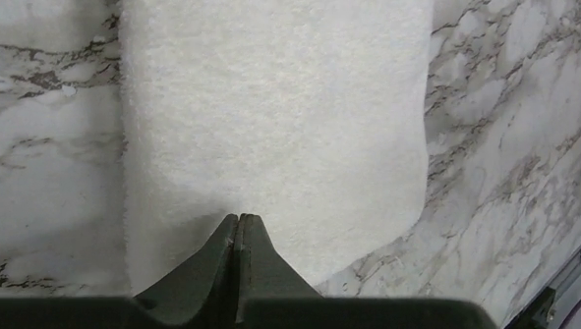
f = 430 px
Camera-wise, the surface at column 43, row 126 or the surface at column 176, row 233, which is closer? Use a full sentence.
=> Of the surface at column 43, row 126 and the surface at column 176, row 233, the shallower in depth is the surface at column 43, row 126.
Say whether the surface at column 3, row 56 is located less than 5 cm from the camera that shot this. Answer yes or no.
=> no
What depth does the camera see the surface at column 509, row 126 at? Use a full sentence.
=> The distance between the lens and the surface at column 509, row 126 is 35.8 cm.
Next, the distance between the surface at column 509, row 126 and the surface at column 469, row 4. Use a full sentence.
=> The Euclidean distance from the surface at column 509, row 126 to the surface at column 469, row 4 measures 13.4 cm.
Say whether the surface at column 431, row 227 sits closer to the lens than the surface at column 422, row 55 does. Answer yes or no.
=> no
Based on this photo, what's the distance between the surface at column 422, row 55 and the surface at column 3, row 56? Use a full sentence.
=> Taking depth into account, the surface at column 422, row 55 and the surface at column 3, row 56 are 18.3 cm apart.
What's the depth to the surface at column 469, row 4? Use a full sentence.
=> The distance from the camera to the surface at column 469, row 4 is 26.5 cm.
